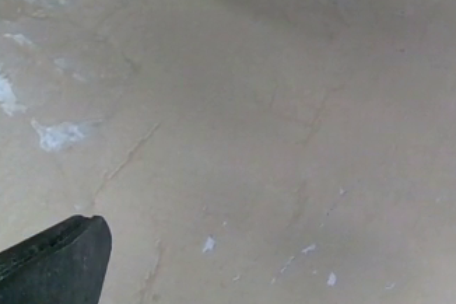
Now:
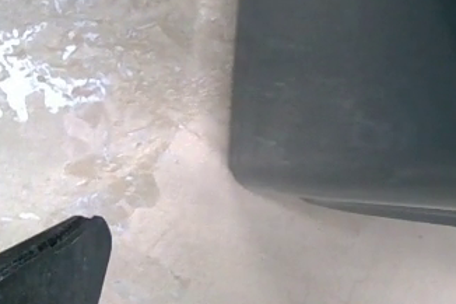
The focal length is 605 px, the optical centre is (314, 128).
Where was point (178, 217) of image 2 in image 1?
out of view
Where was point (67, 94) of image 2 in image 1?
out of view
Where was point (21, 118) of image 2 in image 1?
out of view
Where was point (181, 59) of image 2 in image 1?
out of view
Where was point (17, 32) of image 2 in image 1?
out of view
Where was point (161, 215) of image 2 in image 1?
out of view
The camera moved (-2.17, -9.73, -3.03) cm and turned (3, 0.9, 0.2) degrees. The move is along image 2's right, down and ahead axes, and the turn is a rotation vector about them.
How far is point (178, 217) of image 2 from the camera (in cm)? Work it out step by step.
Match in image 1: out of view, so can't triangulate
Estimated depth ≈ 32.6 cm
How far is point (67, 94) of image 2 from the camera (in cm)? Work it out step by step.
Match in image 1: out of view, so can't triangulate
Estimated depth ≈ 30.9 cm
